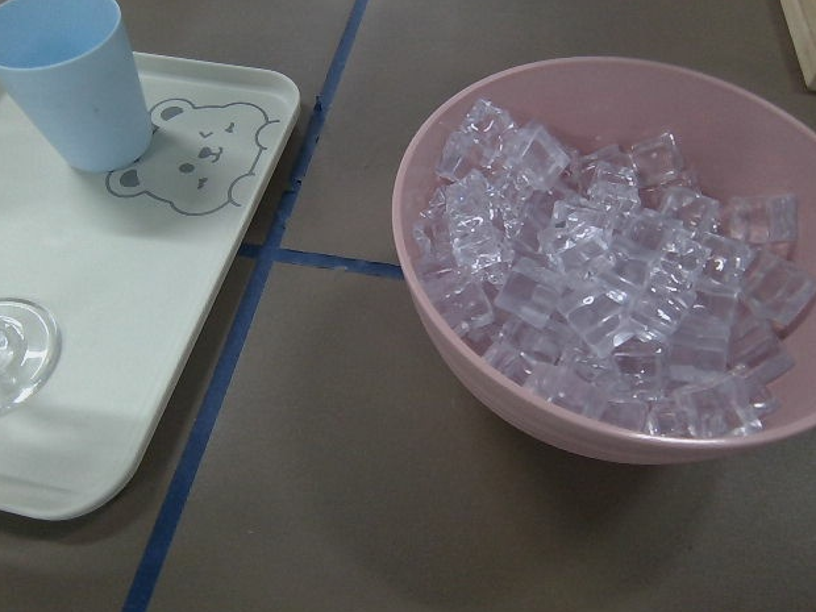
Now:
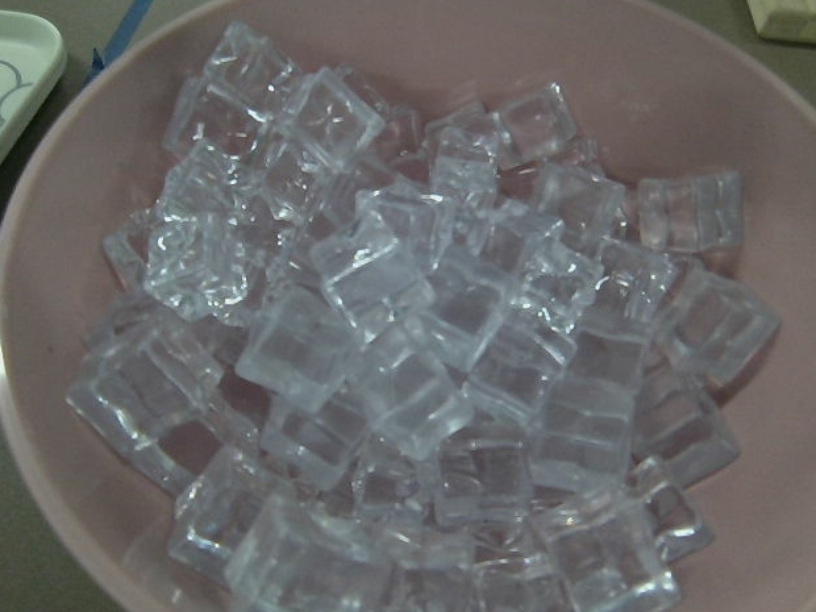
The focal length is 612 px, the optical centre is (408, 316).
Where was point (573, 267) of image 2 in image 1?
[691, 250]
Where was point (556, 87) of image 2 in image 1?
[670, 135]
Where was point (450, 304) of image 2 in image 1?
[619, 270]
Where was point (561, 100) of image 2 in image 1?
[673, 144]
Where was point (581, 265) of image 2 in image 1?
[696, 249]
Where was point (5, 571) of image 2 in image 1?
[323, 433]
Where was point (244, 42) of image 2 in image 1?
[488, 112]
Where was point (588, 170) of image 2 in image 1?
[693, 190]
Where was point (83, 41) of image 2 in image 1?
[304, 90]
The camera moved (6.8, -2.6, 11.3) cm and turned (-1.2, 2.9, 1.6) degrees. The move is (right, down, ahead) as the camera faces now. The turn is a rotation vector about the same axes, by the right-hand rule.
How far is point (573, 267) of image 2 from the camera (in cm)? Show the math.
Match in image 1: (691, 250)
Lens distortion: small
Corrected for the turn = (691, 250) rotated by (1.2, -2.9, -1.6) degrees = (653, 231)
Disparity in x = 653 - 573 = 80 px
Pixels from centre = 653 - 408 = 245 px
Depth = (focal length * move right - pixels from centre * move ahead) / disparity = (612 * 6.8 - 245 * 11.3) / 80 = (4161.6 - 2768.5) / 80 = 1393.1 / 80 = 17.4 cm
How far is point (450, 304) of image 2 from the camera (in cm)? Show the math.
Match in image 1: (619, 270)
Lens distortion: small
Corrected for the turn = (619, 270) rotated by (1.2, -2.9, -1.6) degrees = (584, 253)
Disparity in x = 584 - 450 = 134 px
Pixels from centre = 584 - 408 = 176 px
Depth = (focal length * move right - pixels from centre * move ahead) / disparity = (612 * 6.8 - 176 * 11.3) / 134 = (4161.6 - 1988.8) / 134 = 2172.8 / 134 = 16.2 cm
